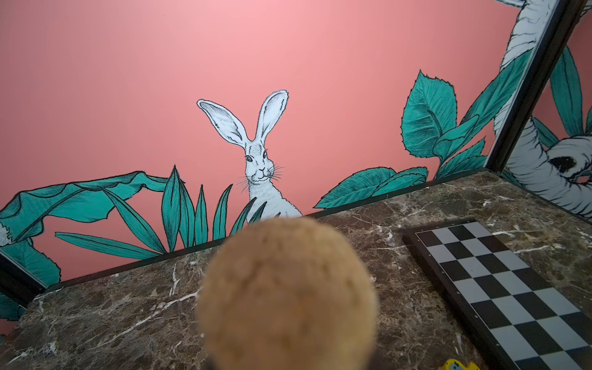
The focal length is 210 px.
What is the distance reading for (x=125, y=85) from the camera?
0.329 metres

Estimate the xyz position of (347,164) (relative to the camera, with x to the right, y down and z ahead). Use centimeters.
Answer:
(13.8, -3.5, 50.8)

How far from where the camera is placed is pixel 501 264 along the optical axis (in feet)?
1.097

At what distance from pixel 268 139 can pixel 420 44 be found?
354 mm

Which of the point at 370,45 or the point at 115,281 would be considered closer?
the point at 370,45

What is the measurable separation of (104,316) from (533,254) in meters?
0.782

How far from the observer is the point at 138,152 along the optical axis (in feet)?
1.249

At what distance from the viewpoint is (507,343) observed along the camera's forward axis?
0.257 m

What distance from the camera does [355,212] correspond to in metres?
0.506

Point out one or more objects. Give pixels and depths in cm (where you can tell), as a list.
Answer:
- chessboard (499,288): 30.7 cm
- cork (289,294)

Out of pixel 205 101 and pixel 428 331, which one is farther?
pixel 205 101

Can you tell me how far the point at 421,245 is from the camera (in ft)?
1.248

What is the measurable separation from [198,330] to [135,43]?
42.7 cm

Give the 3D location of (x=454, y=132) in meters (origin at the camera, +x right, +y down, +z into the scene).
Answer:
(0.427, -0.115, 0.542)

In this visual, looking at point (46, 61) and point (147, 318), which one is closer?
point (46, 61)

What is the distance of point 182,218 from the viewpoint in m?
0.468

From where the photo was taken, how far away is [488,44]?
17.60 inches

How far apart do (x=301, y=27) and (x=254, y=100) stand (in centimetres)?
13.7
